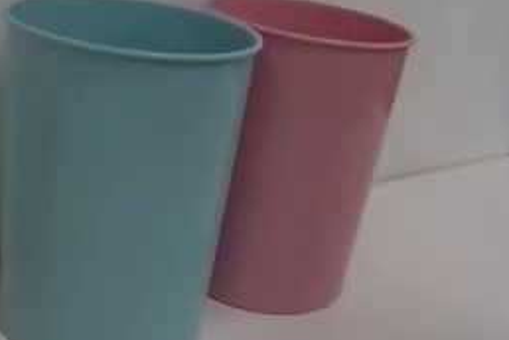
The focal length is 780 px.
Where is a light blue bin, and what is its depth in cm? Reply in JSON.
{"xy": [119, 155], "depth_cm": 44.1}
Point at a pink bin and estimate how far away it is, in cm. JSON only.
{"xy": [320, 101], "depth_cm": 53.2}
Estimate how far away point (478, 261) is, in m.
0.742
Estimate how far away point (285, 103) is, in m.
0.534
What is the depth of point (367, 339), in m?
0.589
